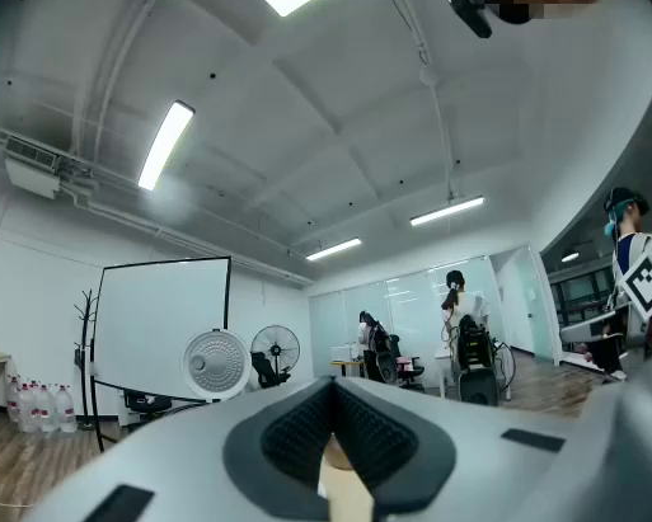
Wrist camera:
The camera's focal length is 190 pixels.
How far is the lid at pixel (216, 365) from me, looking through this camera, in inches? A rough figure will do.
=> 23in
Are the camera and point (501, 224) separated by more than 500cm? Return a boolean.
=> false
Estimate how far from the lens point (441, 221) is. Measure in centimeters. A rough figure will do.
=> 385cm
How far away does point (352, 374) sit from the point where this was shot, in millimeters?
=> 3860mm
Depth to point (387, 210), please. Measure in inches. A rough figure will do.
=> 154in
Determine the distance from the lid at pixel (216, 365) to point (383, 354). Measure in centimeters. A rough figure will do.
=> 254cm
